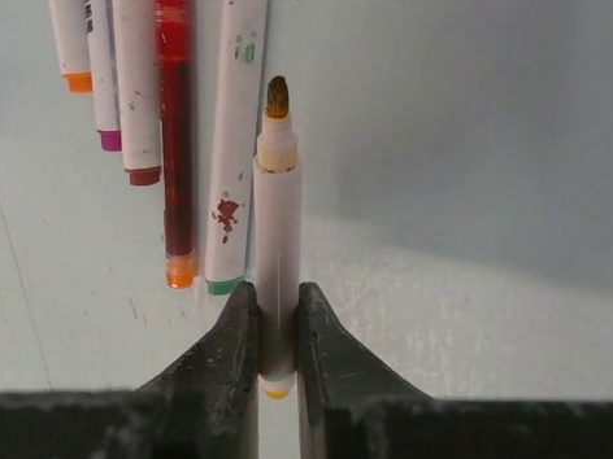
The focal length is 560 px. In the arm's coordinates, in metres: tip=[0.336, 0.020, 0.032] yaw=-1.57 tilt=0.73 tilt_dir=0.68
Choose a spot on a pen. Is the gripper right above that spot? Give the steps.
Pen: at (275, 157)
Spot straight below the gripper: (322, 260)
Gap right in the picture ≈ 0.019 m (measured in the arm's xy plane; from this camera angle, the point appears left of the landing spot)
Gap up in the picture ≈ 0.045 m
Picture right, in the arm's axes = (cos(yaw), sin(yaw)) = (cos(-1.57), sin(-1.57)) = (0.001, -1.000)
Picture up, in the arm's axes = (-sin(yaw), cos(yaw)) = (1.000, 0.001)
Move = gap right · picture right + gap up · picture up = 0.019 · (0.001, -1.000) + 0.045 · (1.000, 0.001) = (0.045, -0.019) m
Goal = tip + move = (0.336, 0.020) + (0.045, -0.019) = (0.381, 0.001) m
Length of the move = √(0.045² + (-0.019)²) = 0.049 m
Lined up (within 0.02 m)? 0.049 ≥ 0.02, so no
